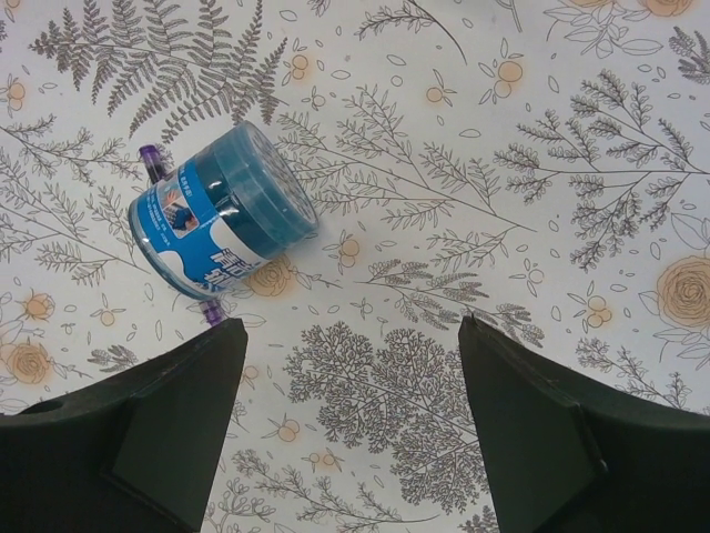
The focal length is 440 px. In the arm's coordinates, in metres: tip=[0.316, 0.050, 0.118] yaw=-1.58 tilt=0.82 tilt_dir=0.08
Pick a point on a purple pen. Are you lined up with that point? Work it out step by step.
Purple pen: pixel (149, 159)
Where the gripper would land if lowered straight down: (370, 293)
Error right in the picture ~ -0.130 m
Error up in the picture ~ 0.079 m
Picture right, in the arm's axes = (cos(yaw), sin(yaw)) = (cos(-1.58), sin(-1.58)) = (-0.009, -1.000)
Picture up, in the arm's axes = (-sin(yaw), cos(yaw)) = (1.000, -0.009)
Move = error right * picture right + error up * picture up = -0.130 * (-0.009, -1.000) + 0.079 * (1.000, -0.009) = (0.080, 0.129) m
Target = tip + move = (0.316, 0.050) + (0.080, 0.129) = (0.396, 0.179) m
Length of the move = sqrt(0.080**2 + 0.129**2) = 0.152 m
Lined up (within 0.02 m)? 0.152 >= 0.02, so no
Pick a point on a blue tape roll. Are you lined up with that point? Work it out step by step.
Blue tape roll: pixel (222, 222)
Where the gripper would land if lowered straight down: (370, 293)
Error right in the picture ~ -0.063 m
Error up in the picture ~ 0.038 m
Picture right, in the arm's axes = (cos(yaw), sin(yaw)) = (cos(-1.58), sin(-1.58)) = (-0.009, -1.000)
Picture up, in the arm's axes = (-sin(yaw), cos(yaw)) = (1.000, -0.009)
Move = error right * picture right + error up * picture up = -0.063 * (-0.009, -1.000) + 0.038 * (1.000, -0.009) = (0.039, 0.063) m
Target = tip + move = (0.316, 0.050) + (0.039, 0.063) = (0.355, 0.113) m
Length of the move = sqrt(0.039**2 + 0.063**2) = 0.074 m
Lined up (within 0.02 m)? 0.074 >= 0.02, so no
